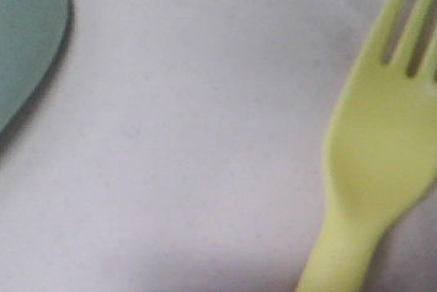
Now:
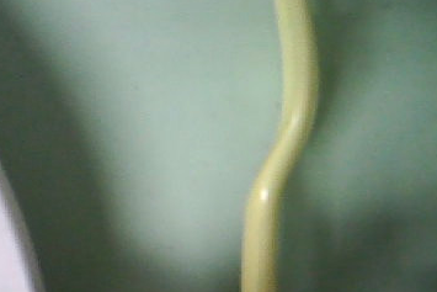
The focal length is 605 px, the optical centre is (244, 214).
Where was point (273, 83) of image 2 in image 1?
out of view
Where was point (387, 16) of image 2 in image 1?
out of view
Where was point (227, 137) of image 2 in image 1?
out of view
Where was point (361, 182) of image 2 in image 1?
out of view
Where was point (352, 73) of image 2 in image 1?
out of view
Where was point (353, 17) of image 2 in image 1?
out of view
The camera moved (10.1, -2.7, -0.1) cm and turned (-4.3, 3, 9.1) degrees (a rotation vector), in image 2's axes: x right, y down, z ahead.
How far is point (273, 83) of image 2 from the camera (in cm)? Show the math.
Match in image 1: out of view, so can't triangulate
Estimated depth ≈ 13.1 cm
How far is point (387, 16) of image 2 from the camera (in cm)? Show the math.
Match in image 1: out of view, so can't triangulate
Estimated depth ≈ 12.7 cm
